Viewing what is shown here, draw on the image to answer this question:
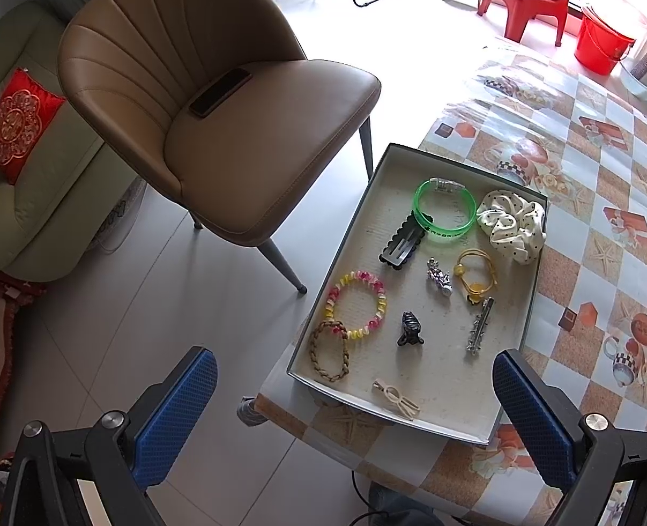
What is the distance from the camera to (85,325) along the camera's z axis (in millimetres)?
1068

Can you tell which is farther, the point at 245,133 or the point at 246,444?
the point at 246,444

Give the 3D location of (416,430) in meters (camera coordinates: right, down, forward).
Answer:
(0.090, 0.170, 0.295)

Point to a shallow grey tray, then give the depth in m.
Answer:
[456,388], 0.304 m

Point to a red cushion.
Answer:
[17,124]

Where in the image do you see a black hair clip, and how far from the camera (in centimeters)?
[401, 244], 35.8 centimeters

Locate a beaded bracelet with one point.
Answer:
(356, 304)

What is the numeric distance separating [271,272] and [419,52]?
1.209m

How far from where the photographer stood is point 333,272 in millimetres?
343

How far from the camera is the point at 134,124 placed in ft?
1.846

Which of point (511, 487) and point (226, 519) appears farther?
point (226, 519)

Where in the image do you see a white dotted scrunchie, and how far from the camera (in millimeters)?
(512, 224), 314 millimeters

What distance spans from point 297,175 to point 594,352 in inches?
21.48

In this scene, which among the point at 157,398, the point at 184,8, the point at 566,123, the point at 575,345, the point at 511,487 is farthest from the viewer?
the point at 184,8

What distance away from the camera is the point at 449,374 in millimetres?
310

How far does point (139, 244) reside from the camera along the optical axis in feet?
3.752

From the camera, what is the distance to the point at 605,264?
31.5 cm

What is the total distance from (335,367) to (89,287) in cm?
126.2

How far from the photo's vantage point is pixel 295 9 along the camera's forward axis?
1.588 metres

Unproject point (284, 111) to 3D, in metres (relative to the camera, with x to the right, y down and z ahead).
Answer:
(-0.087, -0.318, 0.643)

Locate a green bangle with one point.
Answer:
(445,209)

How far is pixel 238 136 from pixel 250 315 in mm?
546

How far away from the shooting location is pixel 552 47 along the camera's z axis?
119.6 cm
